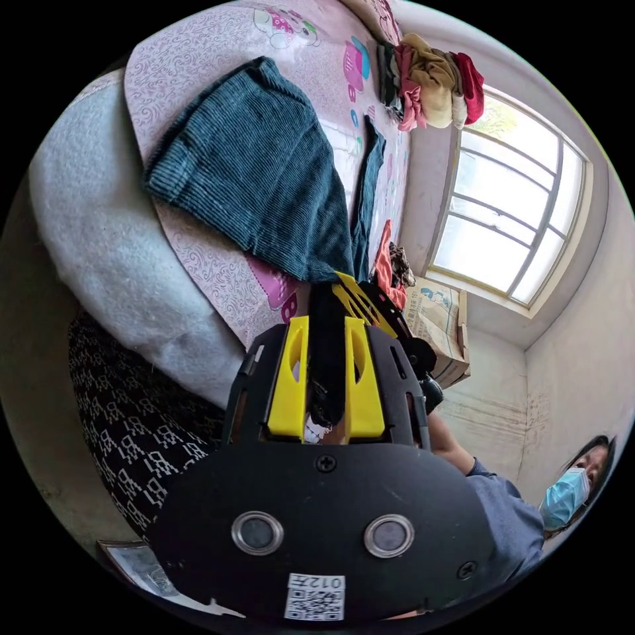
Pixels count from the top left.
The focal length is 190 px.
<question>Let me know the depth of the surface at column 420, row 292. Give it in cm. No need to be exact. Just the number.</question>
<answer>235</answer>
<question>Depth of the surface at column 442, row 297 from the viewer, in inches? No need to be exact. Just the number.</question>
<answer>90</answer>
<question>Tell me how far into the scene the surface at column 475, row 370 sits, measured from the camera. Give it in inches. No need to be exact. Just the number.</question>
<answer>95</answer>
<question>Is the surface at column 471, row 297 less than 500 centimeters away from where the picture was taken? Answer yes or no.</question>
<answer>yes</answer>
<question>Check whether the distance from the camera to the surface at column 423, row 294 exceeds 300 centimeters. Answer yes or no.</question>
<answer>no</answer>
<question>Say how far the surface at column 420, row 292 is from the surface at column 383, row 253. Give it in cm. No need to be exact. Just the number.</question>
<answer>156</answer>
